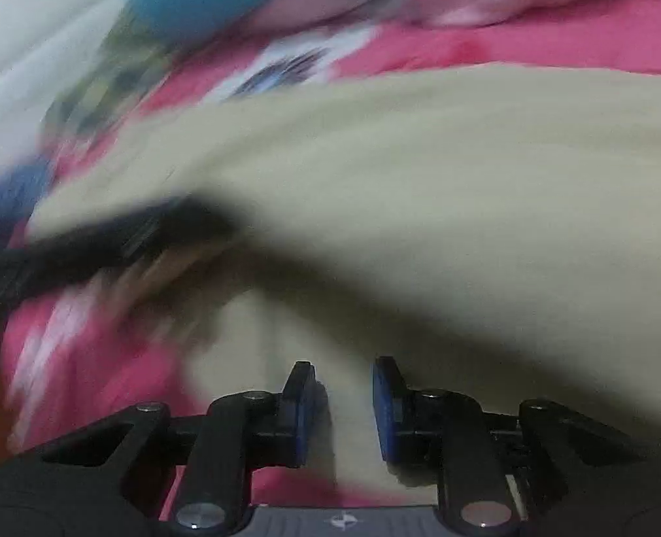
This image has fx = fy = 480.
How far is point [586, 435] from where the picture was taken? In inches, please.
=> Maybe 2.9 inches.
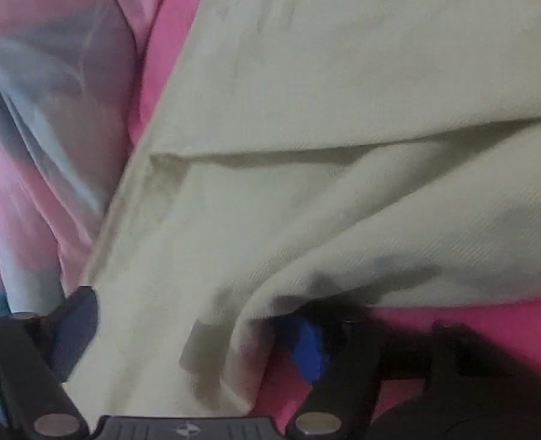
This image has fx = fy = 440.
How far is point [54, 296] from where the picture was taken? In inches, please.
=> Maybe 15.8 inches.
